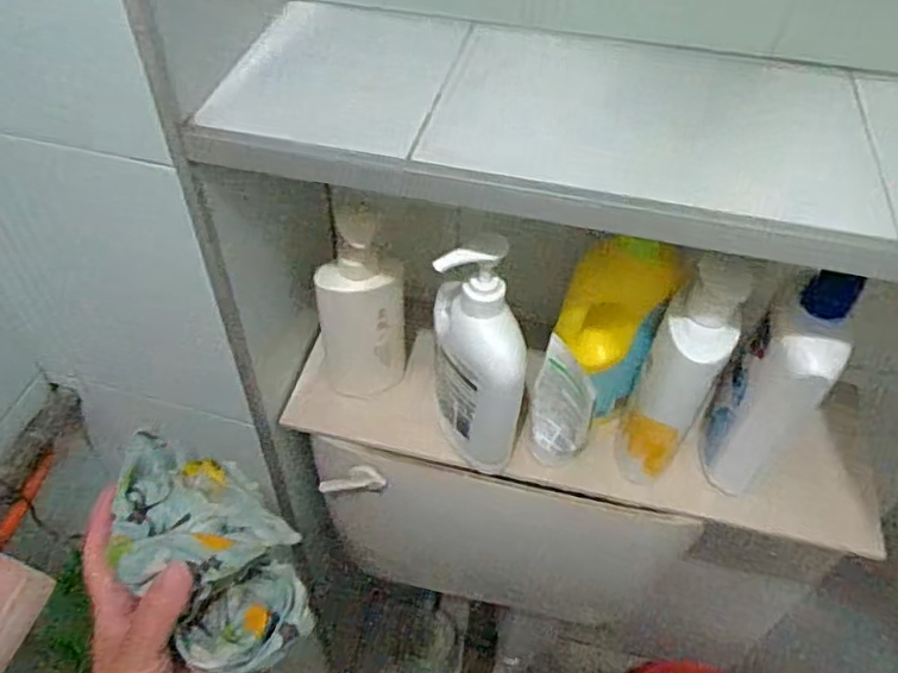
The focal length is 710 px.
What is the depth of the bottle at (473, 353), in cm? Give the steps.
Opposite edges: (478, 237), (486, 473)
Physical span: about 20.8 cm
Span in the image = sqrt((486 - 478)^2 + (473 - 237)^2) = 236 px
Distance = focal length * physical span / span in the image = 710 * 20.8 / 236 = 62.6 cm
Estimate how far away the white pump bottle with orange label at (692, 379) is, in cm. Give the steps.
Opposite edges: (741, 257), (631, 478)
Physical span: about 22.2 cm
Span in the image = sqrt((741 - 631)^2 + (478 - 257)^2) = 247 px
Distance = focal length * physical span / span in the image = 710 * 22.2 / 247 = 63.8 cm
